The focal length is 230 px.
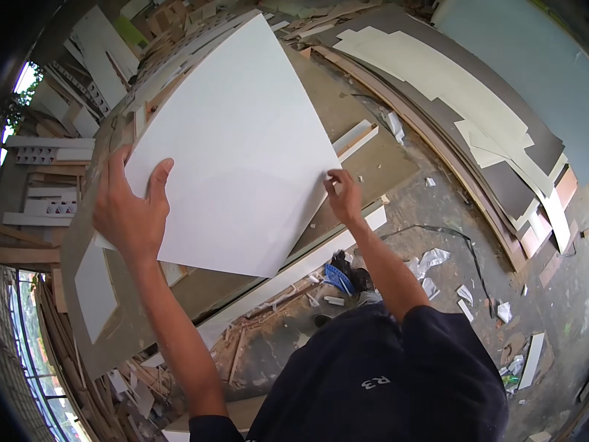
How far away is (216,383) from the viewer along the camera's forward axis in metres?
0.278

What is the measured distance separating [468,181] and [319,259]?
110.4 cm

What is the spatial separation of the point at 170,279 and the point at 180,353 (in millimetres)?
566

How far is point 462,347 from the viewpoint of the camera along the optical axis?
0.657 feet

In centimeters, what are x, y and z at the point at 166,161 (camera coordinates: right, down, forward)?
(-15.7, -7.3, 24.1)

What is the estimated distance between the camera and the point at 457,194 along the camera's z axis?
1214mm

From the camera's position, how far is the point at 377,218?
1258 mm

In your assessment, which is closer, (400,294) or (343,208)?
(400,294)

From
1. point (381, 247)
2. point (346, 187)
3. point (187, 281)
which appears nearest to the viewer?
point (381, 247)

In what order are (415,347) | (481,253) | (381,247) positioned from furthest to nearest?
(481,253)
(381,247)
(415,347)

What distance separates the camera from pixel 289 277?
135.2 centimetres

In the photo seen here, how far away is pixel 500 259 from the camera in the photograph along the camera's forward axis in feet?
3.327

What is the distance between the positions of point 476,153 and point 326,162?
1.331m

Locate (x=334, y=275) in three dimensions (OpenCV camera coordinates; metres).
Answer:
(0.237, 0.325, 1.322)

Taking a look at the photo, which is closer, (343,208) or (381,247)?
(381,247)

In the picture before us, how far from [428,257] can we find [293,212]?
3.437 ft

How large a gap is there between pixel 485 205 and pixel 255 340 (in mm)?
1777

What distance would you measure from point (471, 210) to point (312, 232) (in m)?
1.232

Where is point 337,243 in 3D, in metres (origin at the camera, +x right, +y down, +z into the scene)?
(0.255, 0.130, 1.323)

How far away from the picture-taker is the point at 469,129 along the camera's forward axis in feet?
3.822

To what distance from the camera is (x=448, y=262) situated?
114.1cm

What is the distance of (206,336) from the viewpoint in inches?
53.75
